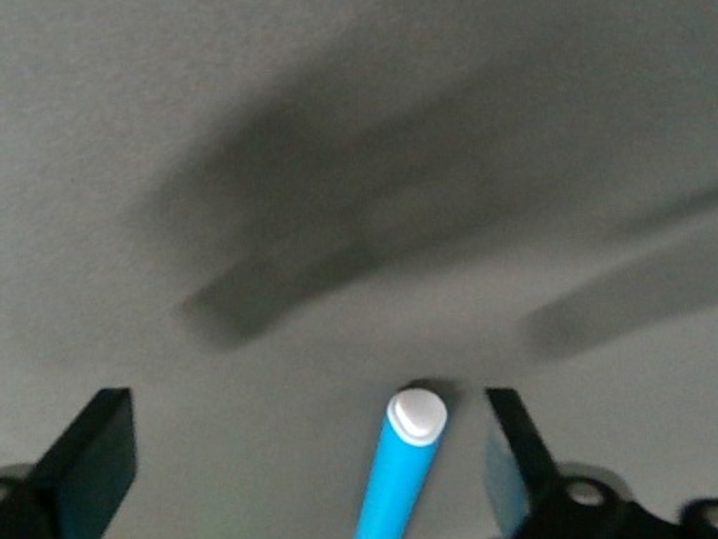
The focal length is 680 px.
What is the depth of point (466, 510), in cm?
21.6
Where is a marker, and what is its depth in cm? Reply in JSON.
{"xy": [395, 491], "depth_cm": 18.1}
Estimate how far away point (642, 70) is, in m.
0.109
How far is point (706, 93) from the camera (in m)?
0.111
